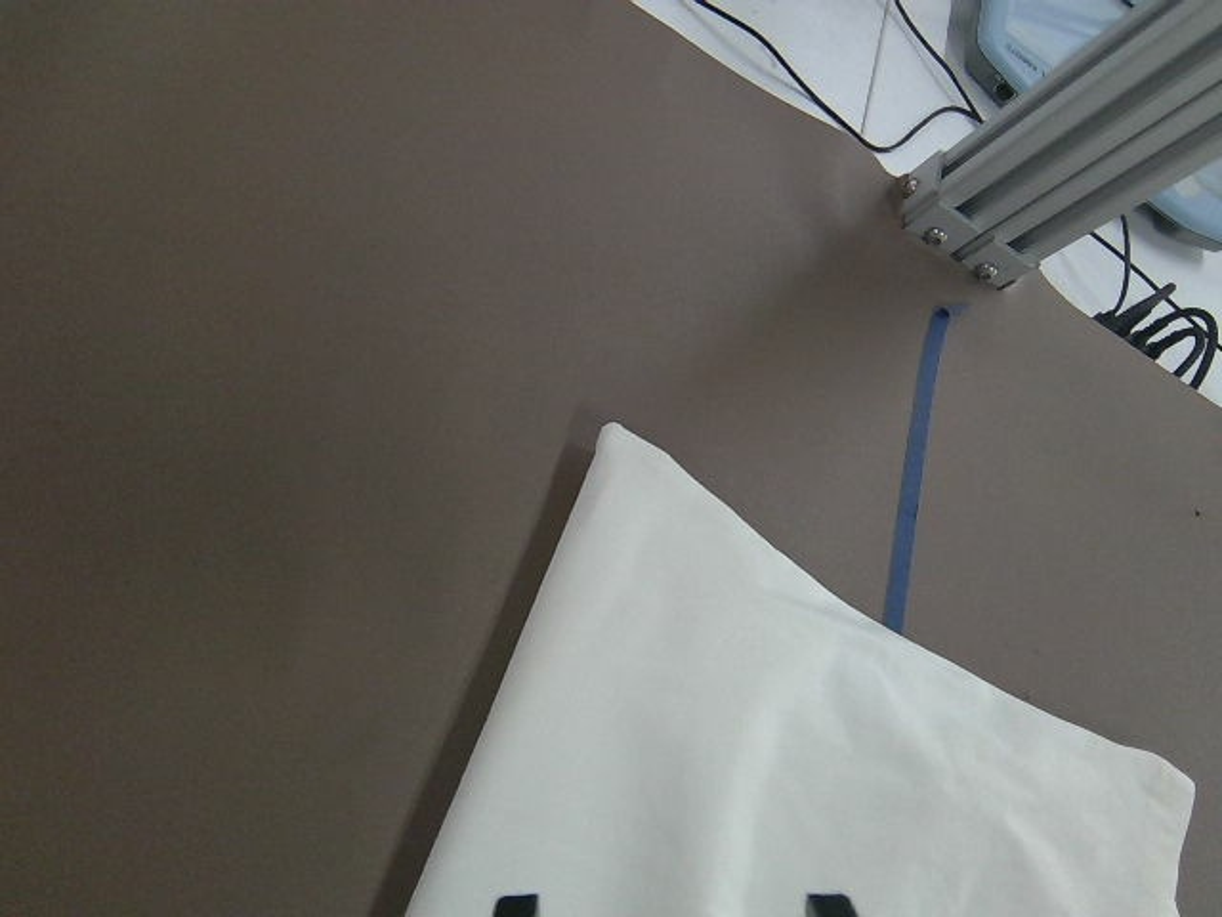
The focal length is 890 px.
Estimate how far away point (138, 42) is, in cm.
27.6
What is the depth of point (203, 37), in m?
0.287
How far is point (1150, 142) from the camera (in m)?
0.339
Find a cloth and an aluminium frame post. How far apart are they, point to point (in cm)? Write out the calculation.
Cloth: at (802, 746), depth ≈ 30.7 cm
Aluminium frame post: at (1033, 170), depth ≈ 36.7 cm
Offset across the image ≈ 24.4 cm
Depth offset = 36.7 - 30.7 = 6.0 cm
Straight-line distance = √(offset across the image² + depth offset²) = √(24.4² + 6.0²) = 25.1 cm
